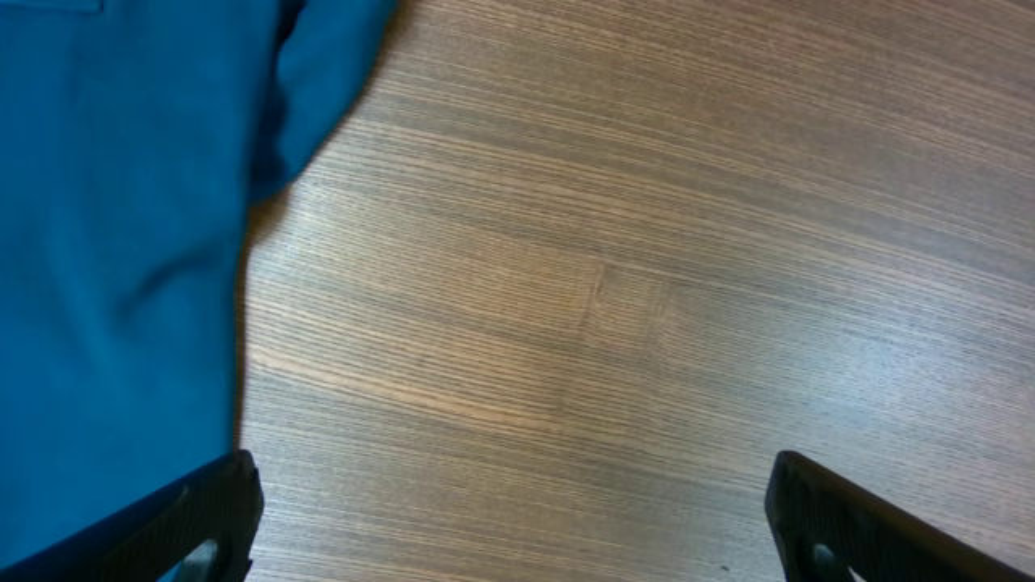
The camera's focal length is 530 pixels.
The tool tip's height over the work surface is 0.175 meters.
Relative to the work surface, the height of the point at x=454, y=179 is 0.000 meters.
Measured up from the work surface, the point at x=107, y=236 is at 0.034 meters.
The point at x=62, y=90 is 0.038 meters above the work surface.
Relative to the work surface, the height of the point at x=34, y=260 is 0.036 meters.
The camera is 0.265 meters above the work surface.
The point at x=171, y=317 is 0.019 meters above the work surface.
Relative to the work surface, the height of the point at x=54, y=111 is 0.039 meters.
